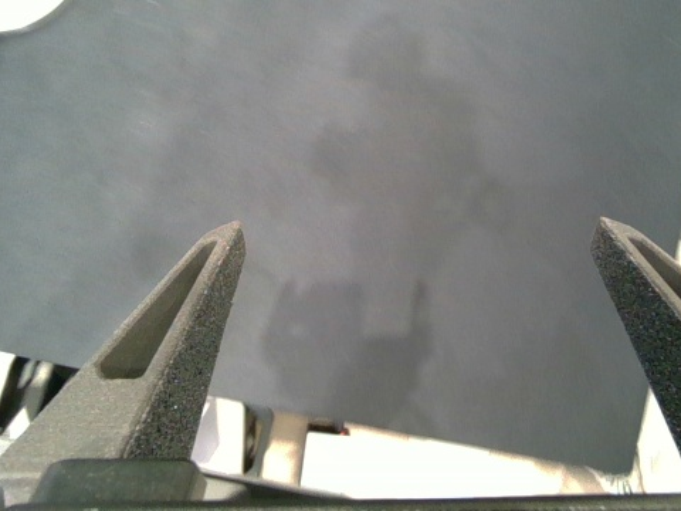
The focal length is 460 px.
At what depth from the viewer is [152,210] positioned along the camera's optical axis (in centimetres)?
35.7

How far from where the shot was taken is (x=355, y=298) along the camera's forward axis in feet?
1.184

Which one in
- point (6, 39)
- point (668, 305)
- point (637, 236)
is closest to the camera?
point (668, 305)

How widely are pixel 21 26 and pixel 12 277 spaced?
0.593ft

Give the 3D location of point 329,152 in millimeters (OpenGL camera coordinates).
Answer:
(-7, 80, -361)

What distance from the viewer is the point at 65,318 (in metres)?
0.353

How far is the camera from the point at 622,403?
0.366 meters

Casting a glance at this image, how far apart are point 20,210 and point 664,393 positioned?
40.3 cm

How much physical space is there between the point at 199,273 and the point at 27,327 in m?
0.315

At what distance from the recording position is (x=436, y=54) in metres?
0.365

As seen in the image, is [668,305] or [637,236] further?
[637,236]

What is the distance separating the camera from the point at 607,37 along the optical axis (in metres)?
0.369

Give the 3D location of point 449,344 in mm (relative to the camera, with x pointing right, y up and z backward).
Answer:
(88, -71, -363)

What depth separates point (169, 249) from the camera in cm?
35.7

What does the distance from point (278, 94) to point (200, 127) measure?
2.52 inches

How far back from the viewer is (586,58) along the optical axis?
0.368 metres

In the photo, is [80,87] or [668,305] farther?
[80,87]

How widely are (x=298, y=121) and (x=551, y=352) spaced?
0.905 ft

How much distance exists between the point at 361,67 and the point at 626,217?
253mm

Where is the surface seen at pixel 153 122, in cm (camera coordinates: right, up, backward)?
(-13.8, 9.9, -35.7)

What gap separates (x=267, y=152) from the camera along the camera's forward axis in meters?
0.360

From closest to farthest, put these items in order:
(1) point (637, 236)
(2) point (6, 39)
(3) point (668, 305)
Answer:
(3) point (668, 305) → (1) point (637, 236) → (2) point (6, 39)

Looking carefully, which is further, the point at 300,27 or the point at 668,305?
the point at 300,27
